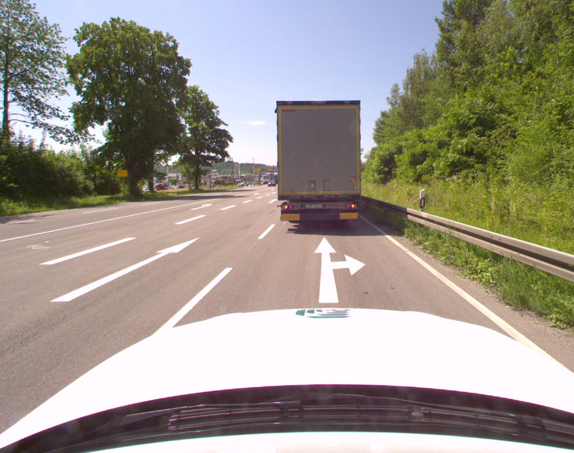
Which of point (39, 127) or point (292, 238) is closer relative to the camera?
point (292, 238)

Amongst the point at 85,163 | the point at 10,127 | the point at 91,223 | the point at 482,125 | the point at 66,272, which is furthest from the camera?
the point at 85,163

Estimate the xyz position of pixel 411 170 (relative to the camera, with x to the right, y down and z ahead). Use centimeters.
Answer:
(1014, -448, 2582)

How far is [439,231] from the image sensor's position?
24.7 feet

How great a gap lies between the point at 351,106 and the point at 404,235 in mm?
4113

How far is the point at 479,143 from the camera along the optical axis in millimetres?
13350

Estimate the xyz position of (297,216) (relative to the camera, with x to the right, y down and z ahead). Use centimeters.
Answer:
(36, -34, 1034)

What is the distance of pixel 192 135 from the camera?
61671mm

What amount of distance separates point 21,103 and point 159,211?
60.1 ft

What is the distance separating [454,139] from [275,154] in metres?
10.4

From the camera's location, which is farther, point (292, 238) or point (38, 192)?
point (38, 192)

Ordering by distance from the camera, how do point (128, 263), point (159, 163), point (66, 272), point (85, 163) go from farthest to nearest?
point (159, 163) → point (85, 163) → point (128, 263) → point (66, 272)

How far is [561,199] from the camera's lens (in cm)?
765

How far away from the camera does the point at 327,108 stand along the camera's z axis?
31.9 feet

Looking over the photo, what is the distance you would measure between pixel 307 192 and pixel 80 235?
6.80 m

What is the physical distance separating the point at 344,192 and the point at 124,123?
95.4ft

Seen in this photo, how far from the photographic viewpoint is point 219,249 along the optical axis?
8.01m

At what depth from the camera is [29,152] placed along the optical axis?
90.1 feet

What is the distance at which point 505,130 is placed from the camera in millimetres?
13419

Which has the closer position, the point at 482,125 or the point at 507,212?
the point at 507,212

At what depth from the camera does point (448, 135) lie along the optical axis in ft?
54.4

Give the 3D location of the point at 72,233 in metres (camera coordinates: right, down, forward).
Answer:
(-6.44, 0.16, 10.88)

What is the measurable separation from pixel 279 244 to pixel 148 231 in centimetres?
493
